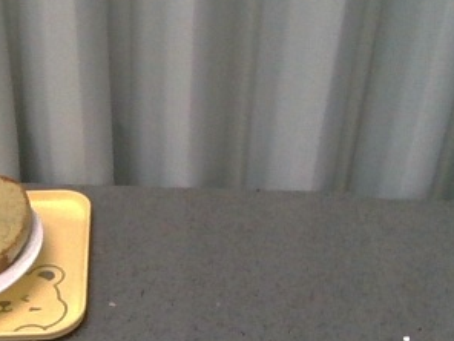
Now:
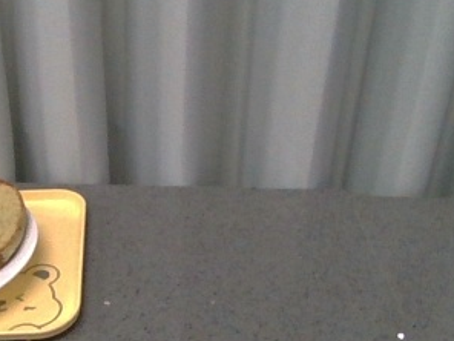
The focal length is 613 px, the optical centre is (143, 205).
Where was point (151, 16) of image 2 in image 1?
[156, 16]
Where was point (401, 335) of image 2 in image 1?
[406, 338]
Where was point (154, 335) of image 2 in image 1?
[159, 337]
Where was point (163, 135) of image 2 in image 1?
[168, 136]
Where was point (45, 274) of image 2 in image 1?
[50, 275]
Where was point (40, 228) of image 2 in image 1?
[45, 228]
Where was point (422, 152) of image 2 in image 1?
[427, 155]
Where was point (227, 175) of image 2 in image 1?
[232, 177]
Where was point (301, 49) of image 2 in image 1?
[307, 51]
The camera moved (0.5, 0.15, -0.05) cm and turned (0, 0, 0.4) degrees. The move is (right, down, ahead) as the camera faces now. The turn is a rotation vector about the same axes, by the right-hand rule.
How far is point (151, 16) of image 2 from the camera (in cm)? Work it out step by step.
In image 1: (156, 16)
Lens distortion: small
With the camera's turn undone = (156, 16) rotated by (0, 0, -0.4) degrees = (155, 16)
Shift in x = 155 - 151 = 4 px, too small to triangulate
Depth by eye ≈ 64.7 cm
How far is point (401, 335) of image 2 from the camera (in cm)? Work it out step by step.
In image 1: (406, 338)
Lens distortion: small
With the camera's turn undone = (406, 338) rotated by (0, 0, -0.4) degrees = (407, 336)
Shift in x = 407 - 401 = 6 px, too small to triangulate
Depth by eye ≈ 49.4 cm
